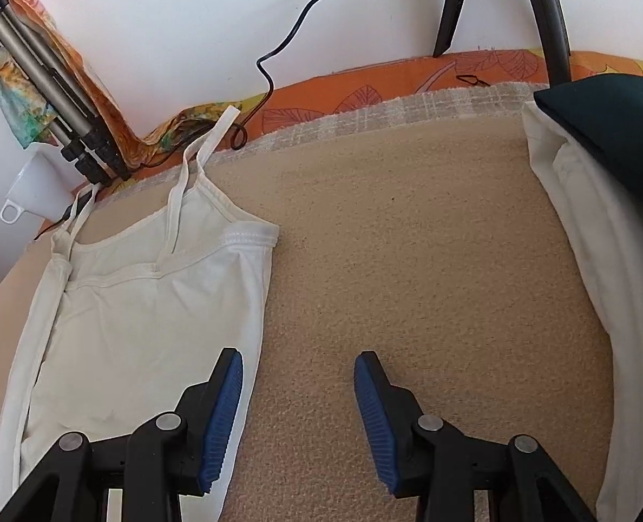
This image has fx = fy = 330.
The distance between the lens and the white cup at <34, 187> is 32 centimetres.
Between the blanket at <401, 258> and the surface at <233, 104>, the one closer to the camera is the blanket at <401, 258>.
The distance separating the white cup at <34, 187> and the blanket at <401, 258> is roughly 47 centimetres.
